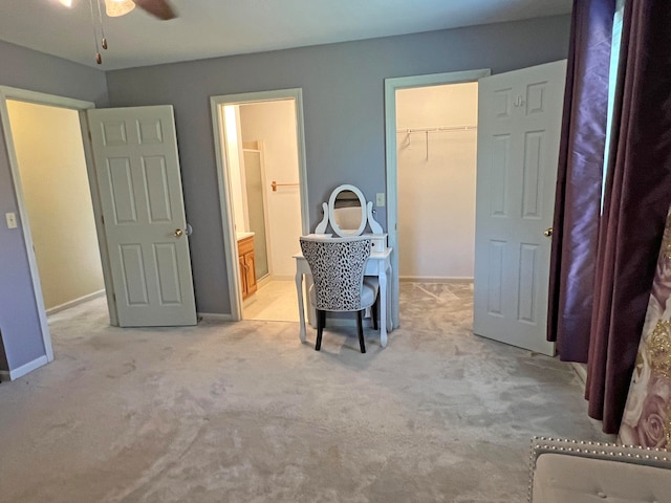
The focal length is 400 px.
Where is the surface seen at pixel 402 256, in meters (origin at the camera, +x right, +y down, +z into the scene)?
(0.84, 0.06, 5.00)

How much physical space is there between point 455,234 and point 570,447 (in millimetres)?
3776

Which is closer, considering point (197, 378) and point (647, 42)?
point (647, 42)

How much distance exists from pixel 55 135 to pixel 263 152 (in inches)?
91.6

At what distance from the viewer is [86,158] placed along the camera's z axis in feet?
12.1

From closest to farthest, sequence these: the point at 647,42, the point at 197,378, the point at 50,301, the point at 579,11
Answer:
the point at 647,42 → the point at 579,11 → the point at 197,378 → the point at 50,301

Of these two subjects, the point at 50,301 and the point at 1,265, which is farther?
the point at 50,301

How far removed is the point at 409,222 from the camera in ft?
16.1

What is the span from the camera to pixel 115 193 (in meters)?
3.67

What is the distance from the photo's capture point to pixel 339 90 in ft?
10.9

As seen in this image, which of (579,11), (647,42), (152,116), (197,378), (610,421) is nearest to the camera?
(647,42)

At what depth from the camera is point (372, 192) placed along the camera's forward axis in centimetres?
341

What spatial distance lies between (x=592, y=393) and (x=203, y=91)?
360cm

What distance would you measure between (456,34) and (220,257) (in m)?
2.77

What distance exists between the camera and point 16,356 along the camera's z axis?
2955 mm

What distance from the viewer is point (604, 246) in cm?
183

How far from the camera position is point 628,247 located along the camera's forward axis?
5.23 ft

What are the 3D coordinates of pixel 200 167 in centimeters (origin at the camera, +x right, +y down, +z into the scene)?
(-125, -78, 370)

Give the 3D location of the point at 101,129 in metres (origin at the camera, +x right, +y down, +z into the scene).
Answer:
(-2.10, -1.09, 3.56)

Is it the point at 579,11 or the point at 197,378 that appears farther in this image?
the point at 197,378

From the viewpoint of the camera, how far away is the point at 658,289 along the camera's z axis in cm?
156

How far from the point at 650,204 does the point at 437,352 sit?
1.82 metres

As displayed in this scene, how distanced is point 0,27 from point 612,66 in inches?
147
